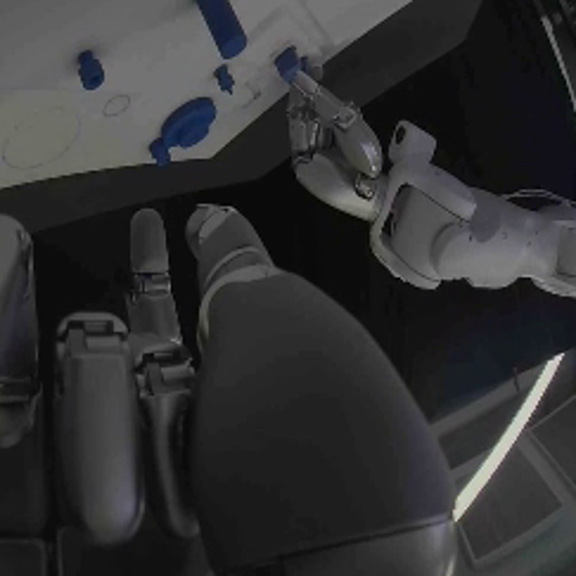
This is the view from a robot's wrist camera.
**What depth would a depth sensor at the camera report for the blue peg at [219, 13], in centimetres? Just the number.**
14.1

**How much is the distance from the round blue knob at [186, 126] to the blue peg at [219, 13], in centimetres? Just the number.**
16.1

**The round blue knob at [186, 126] — depth, in centimetres? Just the number.**
28.8

